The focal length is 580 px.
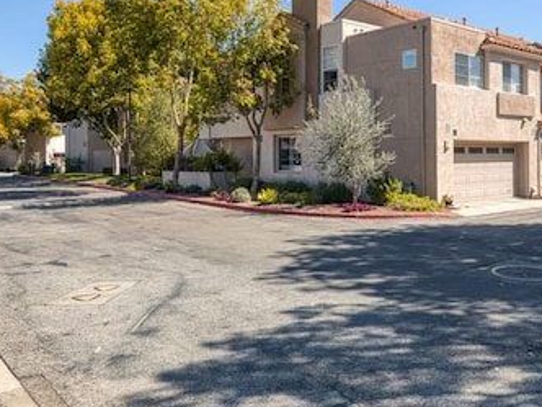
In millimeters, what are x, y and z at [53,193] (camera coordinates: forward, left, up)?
(31867, 11321, 617)

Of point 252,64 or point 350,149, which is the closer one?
point 350,149

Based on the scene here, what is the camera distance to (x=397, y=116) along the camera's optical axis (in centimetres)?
2269

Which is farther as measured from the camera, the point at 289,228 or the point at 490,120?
the point at 490,120

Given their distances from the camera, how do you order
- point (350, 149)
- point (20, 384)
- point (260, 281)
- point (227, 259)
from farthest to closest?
point (350, 149) > point (227, 259) > point (260, 281) > point (20, 384)

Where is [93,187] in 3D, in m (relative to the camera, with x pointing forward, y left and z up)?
(37.19, 10.81, 1.12)

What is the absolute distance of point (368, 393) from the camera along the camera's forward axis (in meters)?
5.17

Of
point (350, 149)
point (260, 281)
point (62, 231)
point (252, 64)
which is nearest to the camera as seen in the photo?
point (260, 281)

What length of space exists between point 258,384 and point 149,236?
10.5 m

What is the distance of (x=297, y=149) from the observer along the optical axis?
27109 millimetres

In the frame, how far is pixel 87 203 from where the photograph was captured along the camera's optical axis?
25.8 m

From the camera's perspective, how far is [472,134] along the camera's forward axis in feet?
74.7

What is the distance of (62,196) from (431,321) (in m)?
25.6

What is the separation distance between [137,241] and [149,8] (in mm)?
14646

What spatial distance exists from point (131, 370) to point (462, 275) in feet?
19.4

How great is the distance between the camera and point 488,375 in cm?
541

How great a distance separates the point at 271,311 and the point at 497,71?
20.1 meters

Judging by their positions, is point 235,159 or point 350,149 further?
point 235,159

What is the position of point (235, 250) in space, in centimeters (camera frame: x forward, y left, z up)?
(1291, 73, -100)

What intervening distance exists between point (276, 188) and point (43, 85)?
30185 millimetres

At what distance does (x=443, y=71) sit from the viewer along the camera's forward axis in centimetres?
2162

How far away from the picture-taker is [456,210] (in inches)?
816

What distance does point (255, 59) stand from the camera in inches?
995
